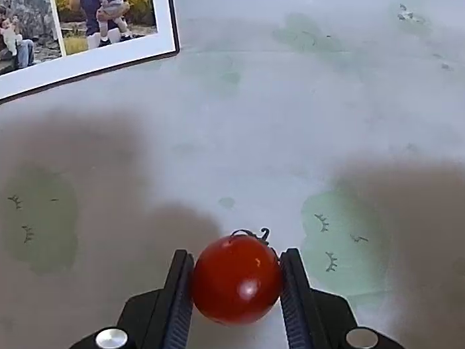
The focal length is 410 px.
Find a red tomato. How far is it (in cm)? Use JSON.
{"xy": [238, 271], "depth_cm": 10.9}
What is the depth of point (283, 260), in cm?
11.5
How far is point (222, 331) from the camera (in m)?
0.156
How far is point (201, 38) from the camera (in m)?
0.306
